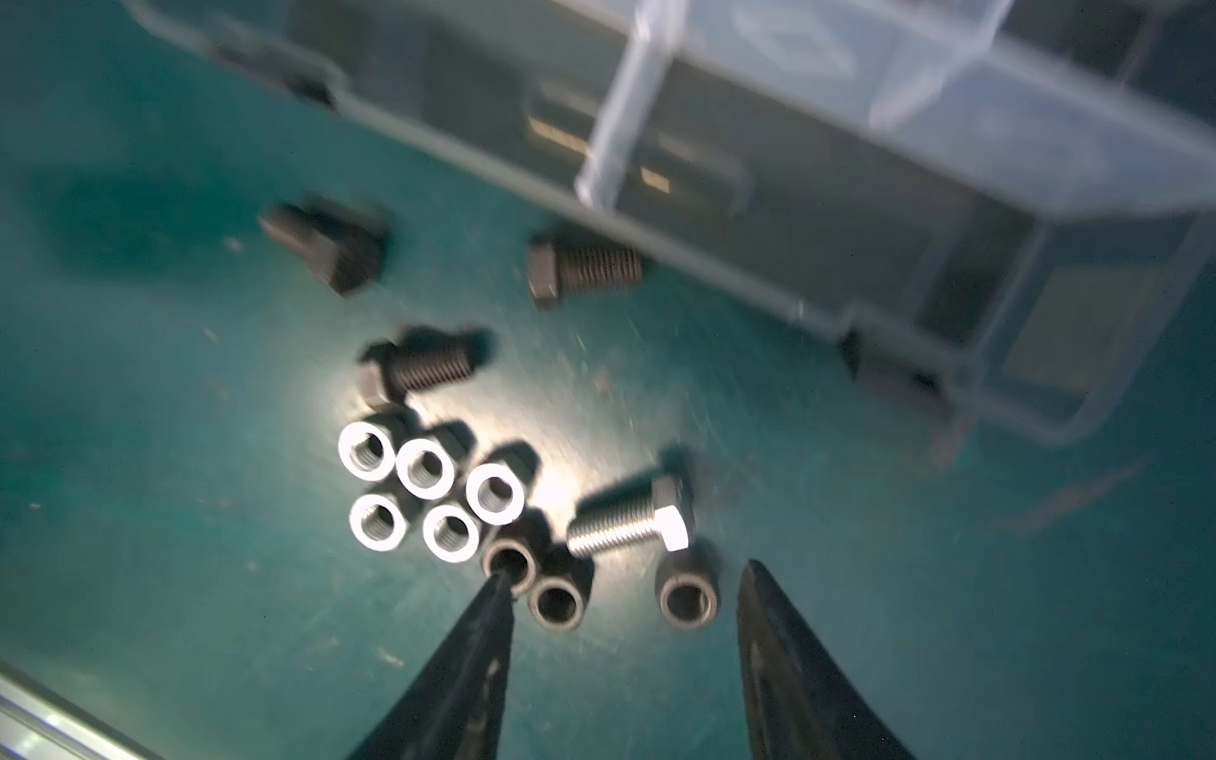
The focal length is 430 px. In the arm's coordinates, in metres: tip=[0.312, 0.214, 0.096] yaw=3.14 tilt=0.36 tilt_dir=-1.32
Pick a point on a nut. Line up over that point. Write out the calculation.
Nut: pixel (432, 455)
Going straight down, the gripper lands at: (636, 476)
Gap right in the image ≈ -0.088 m
Gap up in the image ≈ 0.006 m
Image right, in the arm's axes = (cos(yaw), sin(yaw)) = (cos(3.14), sin(3.14)) = (-1.000, 0.002)
Image up, in the arm's axes = (-sin(yaw), cos(yaw)) = (-0.002, -1.000)
Move = gap right × image right + gap up × image up = -0.088 × (-1.000, 0.002) + 0.006 × (-0.002, -1.000) = (0.088, -0.006) m
New position = tip + move = (0.312, 0.214) + (0.088, -0.006) = (0.400, 0.208) m
Distance to move = √(0.088² + (-0.006)²) = 0.088 m
Lined up before moving (within 0.02 m)? 0.088 ≥ 0.02, so no
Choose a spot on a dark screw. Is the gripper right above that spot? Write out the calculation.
Dark screw: pixel (589, 267)
Going straight down, the gripper lands at: (636, 476)
Gap right in the image ≈ -0.017 m
Gap up in the image ≈ 0.077 m
Image right, in the arm's axes = (cos(yaw), sin(yaw)) = (cos(3.14), sin(3.14)) = (-1.000, 0.002)
Image up, in the arm's axes = (-sin(yaw), cos(yaw)) = (-0.002, -1.000)
Move = gap right × image right + gap up × image up = -0.017 × (-1.000, 0.002) + 0.077 × (-0.002, -1.000) = (0.017, -0.077) m
New position = tip + move = (0.312, 0.214) + (0.017, -0.077) = (0.329, 0.137) m
Distance to move = √(0.017² + (-0.077)²) = 0.079 m
Lined up (within 0.02 m)? 0.079 ≥ 0.02, so no
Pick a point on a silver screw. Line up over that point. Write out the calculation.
Silver screw: pixel (648, 518)
Going straight down, the gripper lands at: (636, 476)
Gap right in the image ≈ 0.005 m
Gap up in the image ≈ -0.010 m
Image right, in the arm's axes = (cos(yaw), sin(yaw)) = (cos(3.14), sin(3.14)) = (-1.000, 0.002)
Image up, in the arm's axes = (-sin(yaw), cos(yaw)) = (-0.002, -1.000)
Move = gap right × image right + gap up × image up = 0.005 × (-1.000, 0.002) + (-0.010) × (-0.002, -1.000) = (-0.005, 0.010) m
New position = tip + move = (0.312, 0.214) + (-0.005, 0.010) = (0.307, 0.224) m
Distance to move = √((-0.005)² + 0.010²) = 0.011 m
Lined up before moving (within 0.02 m)? 0.011 < 0.02, so yes
